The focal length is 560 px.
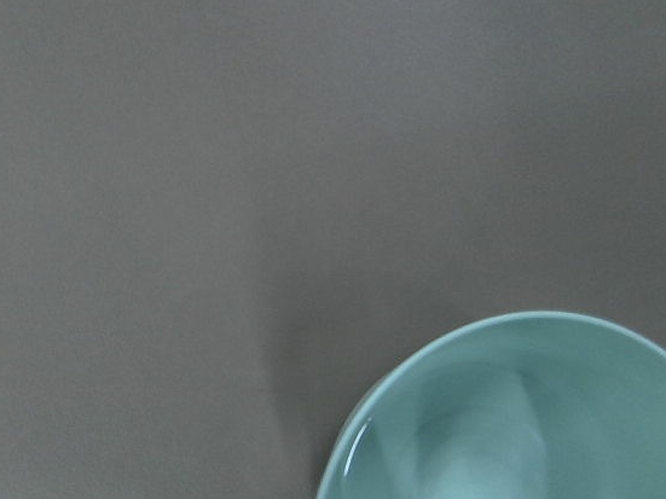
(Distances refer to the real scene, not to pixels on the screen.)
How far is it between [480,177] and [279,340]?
0.087m

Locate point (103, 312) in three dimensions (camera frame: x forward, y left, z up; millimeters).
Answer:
(166, 68, -19)

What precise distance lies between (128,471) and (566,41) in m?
0.204

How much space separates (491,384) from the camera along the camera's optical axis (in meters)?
0.179

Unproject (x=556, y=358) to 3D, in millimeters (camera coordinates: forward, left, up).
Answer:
(174, -68, -33)

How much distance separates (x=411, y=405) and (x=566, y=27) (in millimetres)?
145

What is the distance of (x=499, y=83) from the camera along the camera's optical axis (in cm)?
19.7

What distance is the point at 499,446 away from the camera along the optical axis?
0.179m

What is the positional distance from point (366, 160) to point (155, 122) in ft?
0.225

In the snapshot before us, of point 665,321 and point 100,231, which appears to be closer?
point 100,231

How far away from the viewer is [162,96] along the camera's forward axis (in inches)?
6.93

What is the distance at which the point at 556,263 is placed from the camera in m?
0.193

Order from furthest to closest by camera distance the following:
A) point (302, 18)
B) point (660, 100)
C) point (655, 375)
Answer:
point (660, 100) > point (302, 18) > point (655, 375)

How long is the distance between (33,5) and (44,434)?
0.429 feet

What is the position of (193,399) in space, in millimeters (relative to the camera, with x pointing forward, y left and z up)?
(168, 42, -45)

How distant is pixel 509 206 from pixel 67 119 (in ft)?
0.478

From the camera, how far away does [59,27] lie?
0.173 metres

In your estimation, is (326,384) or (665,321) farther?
(665,321)

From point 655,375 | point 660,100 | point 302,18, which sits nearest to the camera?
point 655,375

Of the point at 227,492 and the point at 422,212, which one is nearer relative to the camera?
the point at 227,492

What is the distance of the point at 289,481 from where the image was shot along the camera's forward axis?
6.70 inches

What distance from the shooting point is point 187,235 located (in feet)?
0.567

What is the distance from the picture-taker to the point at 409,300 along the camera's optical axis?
0.183 meters
